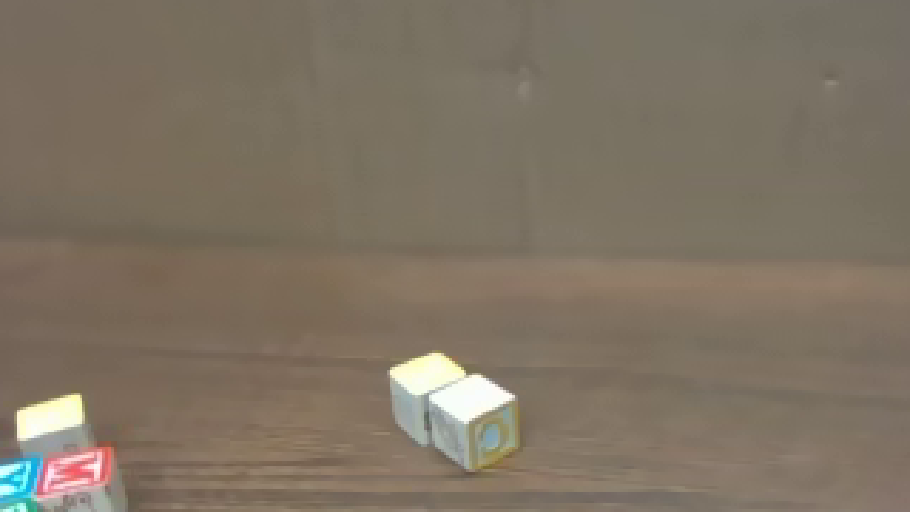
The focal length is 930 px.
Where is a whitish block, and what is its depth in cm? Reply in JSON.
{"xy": [476, 416], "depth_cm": 41.7}
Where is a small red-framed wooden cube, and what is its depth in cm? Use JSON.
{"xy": [83, 502], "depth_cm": 39.1}
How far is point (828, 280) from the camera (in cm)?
57.9
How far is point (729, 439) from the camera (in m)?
0.436
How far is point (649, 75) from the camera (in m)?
0.590
